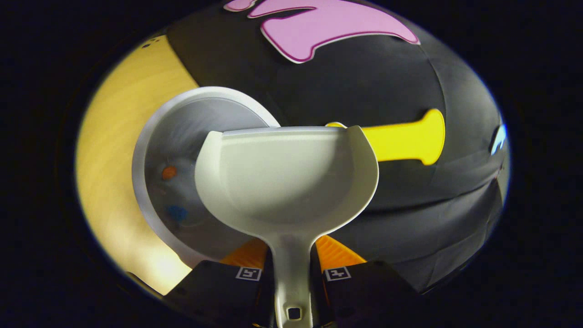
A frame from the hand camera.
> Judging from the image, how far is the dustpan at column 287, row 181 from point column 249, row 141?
7.5 centimeters
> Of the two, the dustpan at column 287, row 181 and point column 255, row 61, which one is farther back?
Point column 255, row 61
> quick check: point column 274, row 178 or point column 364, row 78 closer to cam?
Point column 274, row 178
